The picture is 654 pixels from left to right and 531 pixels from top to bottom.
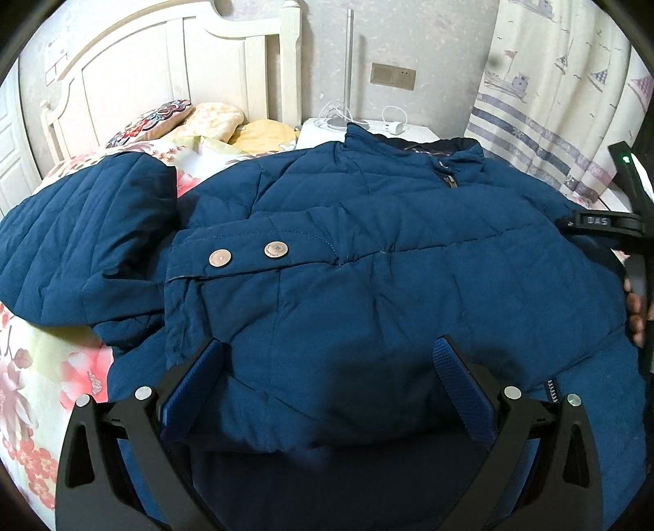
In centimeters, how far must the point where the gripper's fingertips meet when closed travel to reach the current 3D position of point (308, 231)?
6.0

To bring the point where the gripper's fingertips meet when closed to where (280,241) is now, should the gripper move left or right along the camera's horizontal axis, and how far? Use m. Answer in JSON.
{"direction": "left", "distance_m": 0.027}

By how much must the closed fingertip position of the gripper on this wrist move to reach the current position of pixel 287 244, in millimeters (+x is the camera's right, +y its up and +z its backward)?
(-23, 48, -7)

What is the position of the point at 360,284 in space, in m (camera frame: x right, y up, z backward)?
(0.016, -0.007, -0.124)

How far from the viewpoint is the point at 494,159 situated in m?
0.638

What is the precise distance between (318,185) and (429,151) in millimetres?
180

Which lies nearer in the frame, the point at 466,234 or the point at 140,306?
the point at 140,306

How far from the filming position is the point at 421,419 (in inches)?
3.52

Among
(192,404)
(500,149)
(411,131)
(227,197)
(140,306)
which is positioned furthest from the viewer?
(411,131)

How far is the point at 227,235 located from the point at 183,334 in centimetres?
6.5

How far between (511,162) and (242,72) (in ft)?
3.302

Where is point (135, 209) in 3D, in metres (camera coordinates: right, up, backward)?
(-0.131, 0.040, -0.130)

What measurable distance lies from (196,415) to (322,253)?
10.0 centimetres

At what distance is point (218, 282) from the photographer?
4.78 inches

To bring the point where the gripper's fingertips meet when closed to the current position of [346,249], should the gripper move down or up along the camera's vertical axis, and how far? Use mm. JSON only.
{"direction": "up", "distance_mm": 46}

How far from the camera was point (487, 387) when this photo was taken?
0.218ft

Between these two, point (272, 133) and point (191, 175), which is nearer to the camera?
point (191, 175)

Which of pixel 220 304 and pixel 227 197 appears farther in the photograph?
pixel 227 197

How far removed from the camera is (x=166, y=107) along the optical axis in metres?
0.574

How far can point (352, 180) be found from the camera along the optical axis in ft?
0.704

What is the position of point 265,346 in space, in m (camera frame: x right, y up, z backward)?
(-0.028, -0.034, -0.104)

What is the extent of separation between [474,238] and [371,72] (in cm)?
93.5

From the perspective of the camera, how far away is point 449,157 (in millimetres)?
251

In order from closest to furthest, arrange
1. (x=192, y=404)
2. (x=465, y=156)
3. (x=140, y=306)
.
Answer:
(x=192, y=404), (x=140, y=306), (x=465, y=156)

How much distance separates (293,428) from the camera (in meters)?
0.083

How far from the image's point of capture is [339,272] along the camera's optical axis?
12.7 cm

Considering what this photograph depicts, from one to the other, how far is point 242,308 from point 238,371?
0.100 ft
